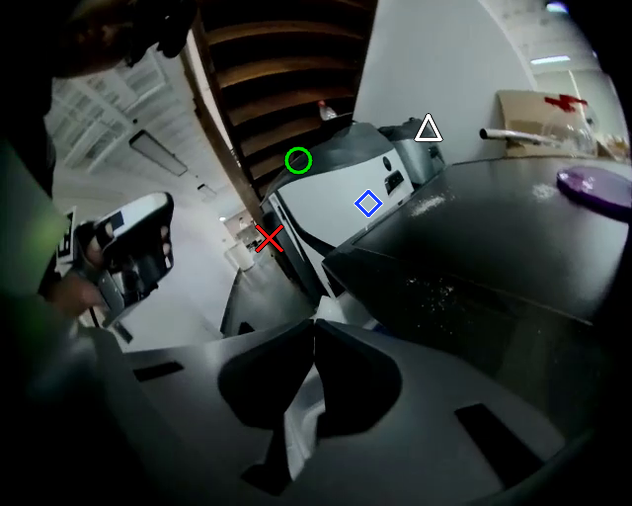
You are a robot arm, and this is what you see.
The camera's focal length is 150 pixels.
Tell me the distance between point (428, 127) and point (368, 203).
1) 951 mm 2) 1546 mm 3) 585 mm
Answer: 1) 951 mm
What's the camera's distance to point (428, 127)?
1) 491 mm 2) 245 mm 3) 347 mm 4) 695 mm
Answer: 4) 695 mm
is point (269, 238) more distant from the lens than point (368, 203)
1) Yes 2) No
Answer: 1) Yes
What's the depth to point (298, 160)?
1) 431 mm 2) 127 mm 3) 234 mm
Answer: 1) 431 mm
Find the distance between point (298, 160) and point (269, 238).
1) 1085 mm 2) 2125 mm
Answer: 1) 1085 mm
